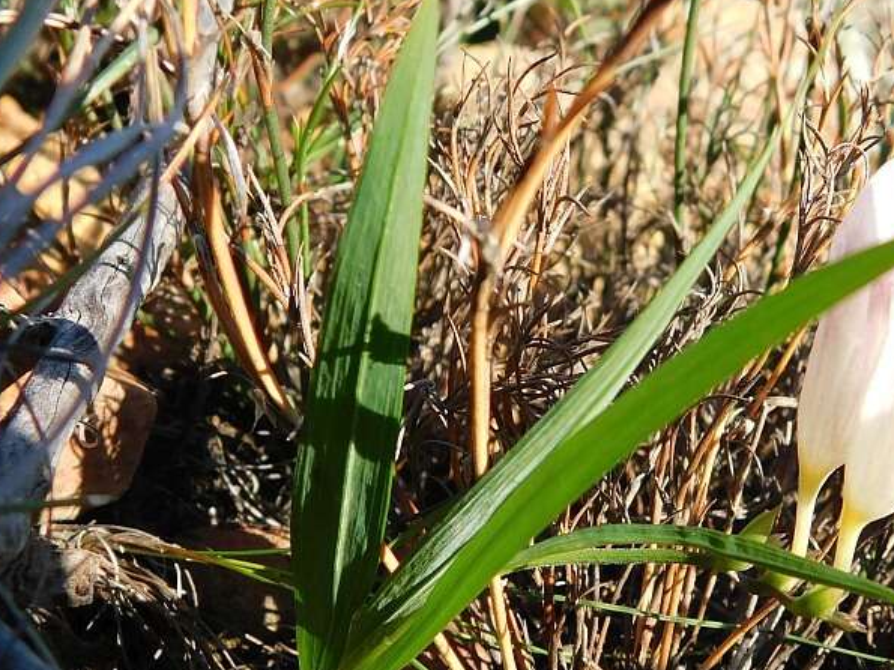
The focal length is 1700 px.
physical length of the flower stem located at 840,561: 1.1cm
the green leaf located at 359,371 depth from viewpoint: 16.3cm
the flower stem located at 840,561 distance to camera: 17.8cm
